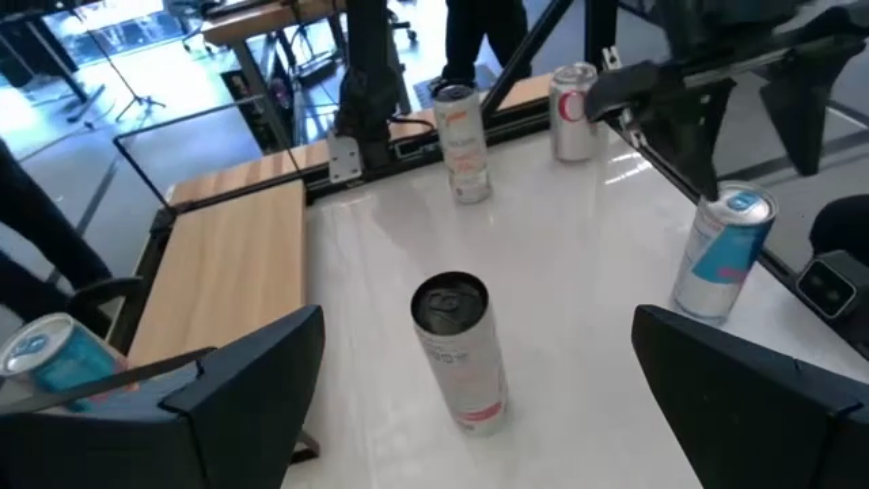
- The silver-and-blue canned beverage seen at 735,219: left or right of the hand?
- Right.
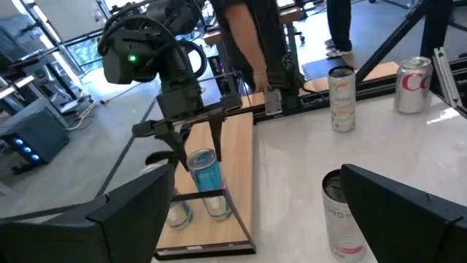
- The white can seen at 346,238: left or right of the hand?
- Right.
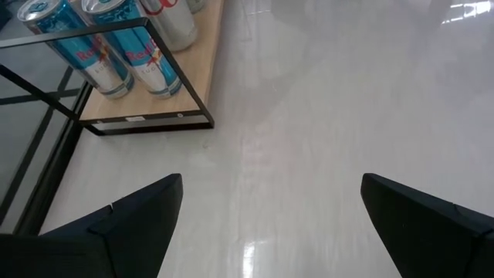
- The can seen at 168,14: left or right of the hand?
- Left.
